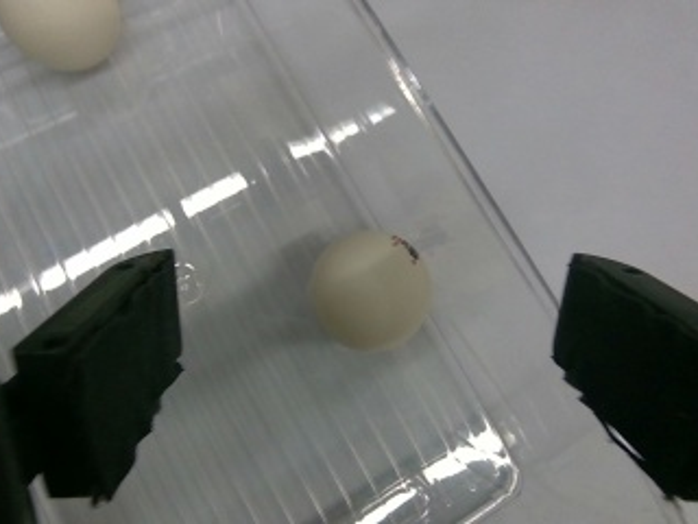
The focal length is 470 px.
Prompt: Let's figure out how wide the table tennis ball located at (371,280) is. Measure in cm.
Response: 4.0

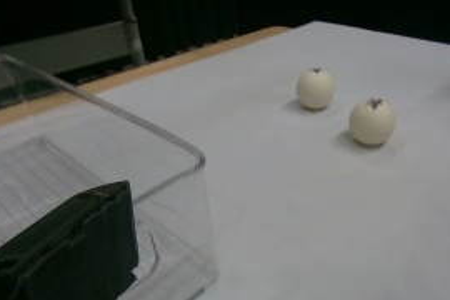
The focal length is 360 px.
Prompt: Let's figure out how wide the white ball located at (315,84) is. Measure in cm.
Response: 3.7

